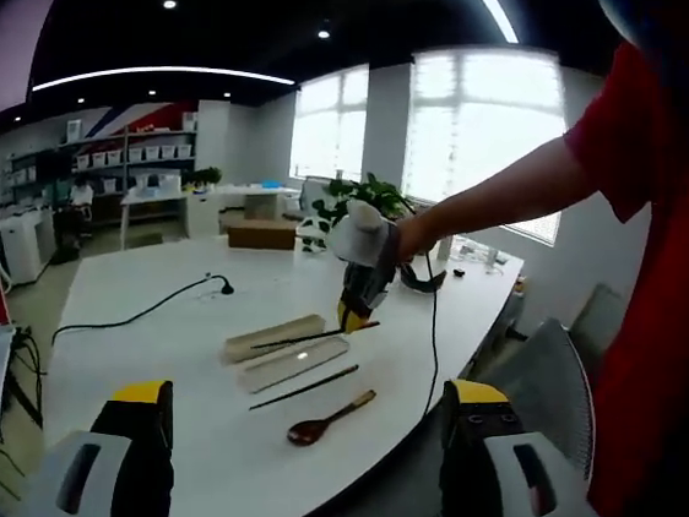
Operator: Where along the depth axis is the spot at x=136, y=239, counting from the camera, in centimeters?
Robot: 310.4 cm
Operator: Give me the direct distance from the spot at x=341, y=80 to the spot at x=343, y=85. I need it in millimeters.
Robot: 126 mm
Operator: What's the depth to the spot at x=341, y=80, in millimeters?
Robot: 3591 mm
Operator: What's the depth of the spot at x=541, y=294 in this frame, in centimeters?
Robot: 198.4 cm
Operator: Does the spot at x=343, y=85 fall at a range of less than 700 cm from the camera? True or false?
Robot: true
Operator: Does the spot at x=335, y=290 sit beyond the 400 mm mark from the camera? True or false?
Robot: true
